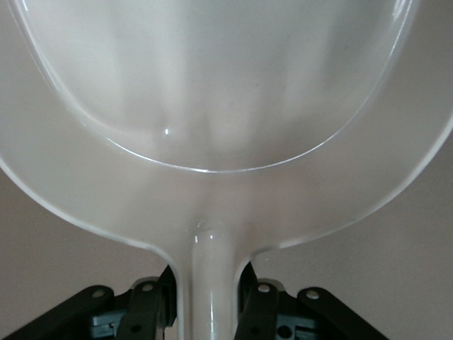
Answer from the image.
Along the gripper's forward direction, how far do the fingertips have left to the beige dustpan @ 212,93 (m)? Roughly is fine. Approx. 0.01 meters.
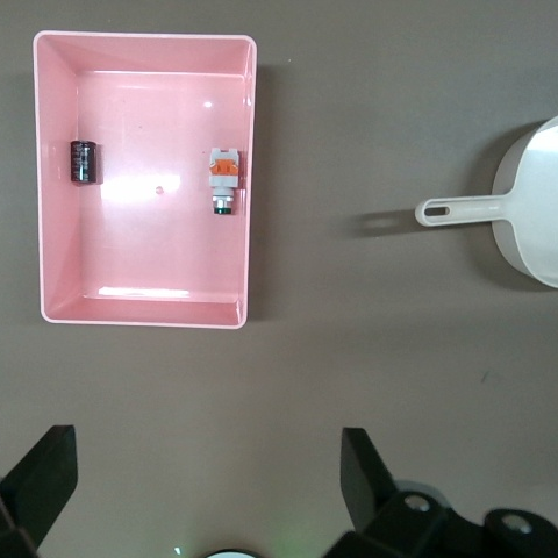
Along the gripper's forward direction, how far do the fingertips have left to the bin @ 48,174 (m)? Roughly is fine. Approx. 0.36 meters.
